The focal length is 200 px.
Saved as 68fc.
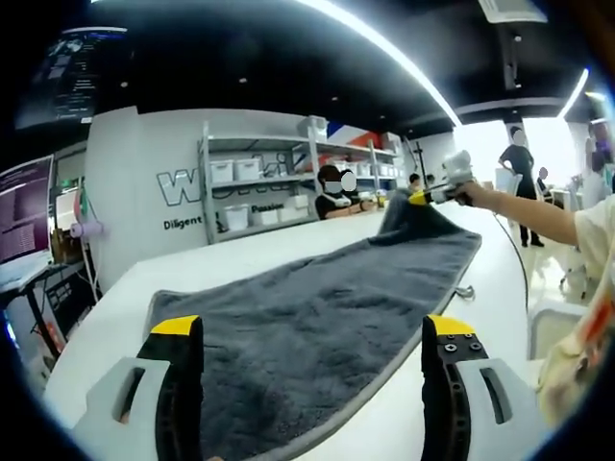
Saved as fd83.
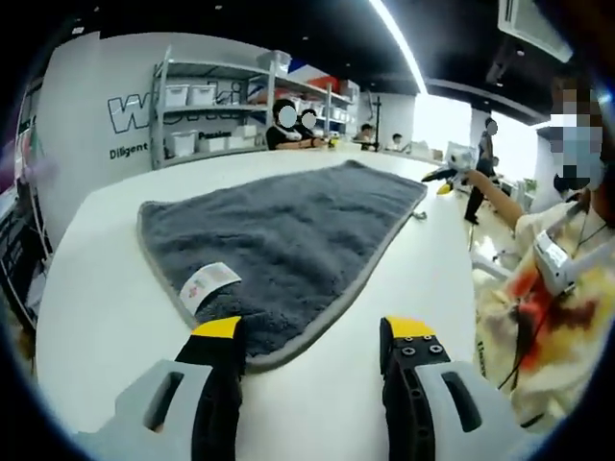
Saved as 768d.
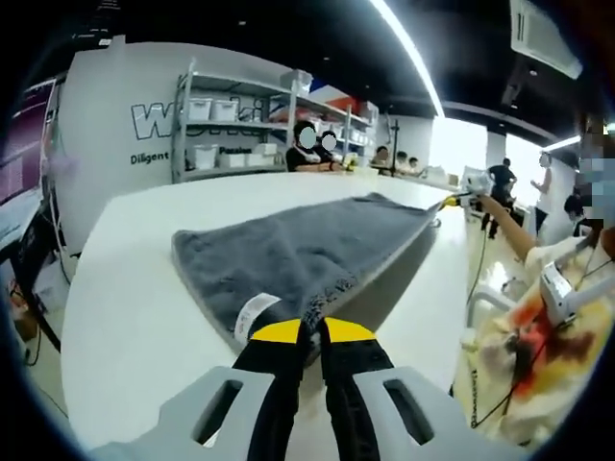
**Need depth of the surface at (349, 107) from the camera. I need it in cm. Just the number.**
344.3

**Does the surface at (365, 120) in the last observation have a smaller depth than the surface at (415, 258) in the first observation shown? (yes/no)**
no

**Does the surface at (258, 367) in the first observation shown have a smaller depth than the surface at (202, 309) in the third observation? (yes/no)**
yes

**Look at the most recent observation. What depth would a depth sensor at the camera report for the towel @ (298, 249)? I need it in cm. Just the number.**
30.2

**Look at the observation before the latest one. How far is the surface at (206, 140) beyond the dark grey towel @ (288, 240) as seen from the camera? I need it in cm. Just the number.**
181.9

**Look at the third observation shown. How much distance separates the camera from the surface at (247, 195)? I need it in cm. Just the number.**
67.6

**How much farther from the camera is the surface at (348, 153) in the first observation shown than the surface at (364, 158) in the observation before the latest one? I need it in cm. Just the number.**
258.8

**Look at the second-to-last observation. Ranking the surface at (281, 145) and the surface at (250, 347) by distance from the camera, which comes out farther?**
surface at (281, 145)

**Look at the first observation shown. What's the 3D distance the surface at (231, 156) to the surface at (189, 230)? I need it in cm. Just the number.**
118.9

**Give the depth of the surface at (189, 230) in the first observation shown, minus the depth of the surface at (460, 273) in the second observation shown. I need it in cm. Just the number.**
216.0

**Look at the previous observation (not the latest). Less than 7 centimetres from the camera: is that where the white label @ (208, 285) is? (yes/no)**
no

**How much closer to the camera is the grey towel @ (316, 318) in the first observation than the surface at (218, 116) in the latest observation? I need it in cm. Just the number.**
160.6

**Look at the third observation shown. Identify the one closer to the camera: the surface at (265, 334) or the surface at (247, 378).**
surface at (247, 378)

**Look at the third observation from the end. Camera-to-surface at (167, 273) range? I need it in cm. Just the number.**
51.1

